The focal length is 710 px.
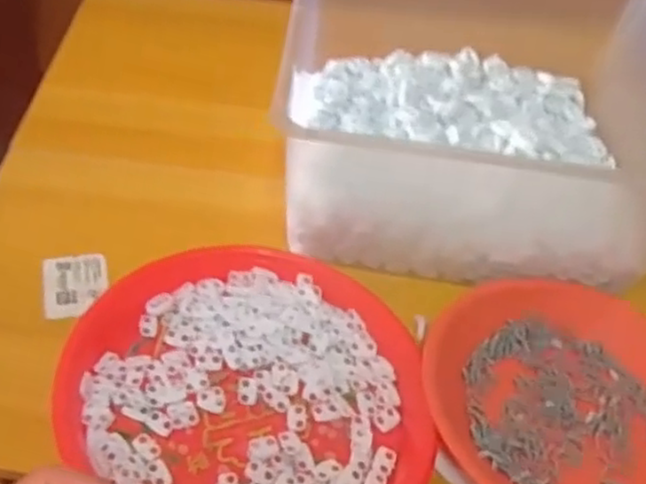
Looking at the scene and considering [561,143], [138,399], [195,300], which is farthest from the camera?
[561,143]

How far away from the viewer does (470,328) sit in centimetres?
52.0

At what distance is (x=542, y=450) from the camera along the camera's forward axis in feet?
1.586

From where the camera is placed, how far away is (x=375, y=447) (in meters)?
0.466

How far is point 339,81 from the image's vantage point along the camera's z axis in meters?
0.658

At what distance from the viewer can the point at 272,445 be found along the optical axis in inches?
17.70

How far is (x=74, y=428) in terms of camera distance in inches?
16.59

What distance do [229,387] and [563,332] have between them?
25.0 centimetres

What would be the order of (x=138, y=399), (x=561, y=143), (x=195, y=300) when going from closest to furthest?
(x=138, y=399) → (x=195, y=300) → (x=561, y=143)

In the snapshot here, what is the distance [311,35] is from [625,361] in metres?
0.377

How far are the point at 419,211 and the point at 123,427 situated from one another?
0.894 ft

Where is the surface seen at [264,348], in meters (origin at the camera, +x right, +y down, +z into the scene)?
(-0.042, 0.075, 0.495)

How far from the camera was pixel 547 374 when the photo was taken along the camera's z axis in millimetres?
525

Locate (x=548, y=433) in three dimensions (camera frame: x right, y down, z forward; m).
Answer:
(0.143, 0.126, 0.491)

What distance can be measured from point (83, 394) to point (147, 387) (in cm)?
4.3

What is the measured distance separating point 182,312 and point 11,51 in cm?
68.1

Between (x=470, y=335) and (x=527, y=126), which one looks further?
(x=527, y=126)

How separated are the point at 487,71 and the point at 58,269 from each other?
0.427 m

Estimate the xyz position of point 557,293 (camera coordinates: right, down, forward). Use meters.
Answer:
(0.164, 0.039, 0.551)

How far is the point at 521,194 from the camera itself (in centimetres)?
58.7

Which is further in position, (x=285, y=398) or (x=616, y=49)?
(x=616, y=49)

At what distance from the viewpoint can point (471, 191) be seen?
1.904ft

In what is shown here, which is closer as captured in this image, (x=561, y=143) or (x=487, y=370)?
(x=487, y=370)
